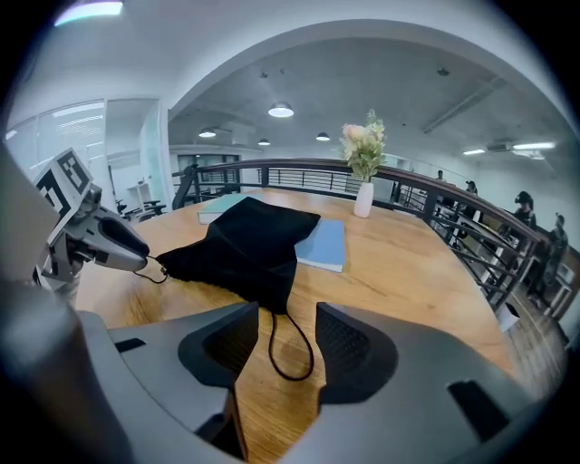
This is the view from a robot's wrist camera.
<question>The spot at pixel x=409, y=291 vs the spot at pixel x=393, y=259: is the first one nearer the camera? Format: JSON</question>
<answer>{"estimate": true}</answer>
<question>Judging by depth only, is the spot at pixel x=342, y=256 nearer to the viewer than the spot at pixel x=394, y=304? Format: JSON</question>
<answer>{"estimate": false}</answer>
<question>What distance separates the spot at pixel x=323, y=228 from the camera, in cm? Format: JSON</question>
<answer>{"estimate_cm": 32.6}</answer>
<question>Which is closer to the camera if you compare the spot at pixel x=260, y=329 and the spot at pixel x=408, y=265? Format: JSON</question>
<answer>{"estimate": "spot at pixel x=260, y=329"}</answer>
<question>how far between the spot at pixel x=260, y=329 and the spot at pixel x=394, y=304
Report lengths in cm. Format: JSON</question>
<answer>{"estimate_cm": 17.8}</answer>
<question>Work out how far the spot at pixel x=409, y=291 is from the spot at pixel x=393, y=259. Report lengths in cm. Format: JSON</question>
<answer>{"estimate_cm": 9.0}</answer>
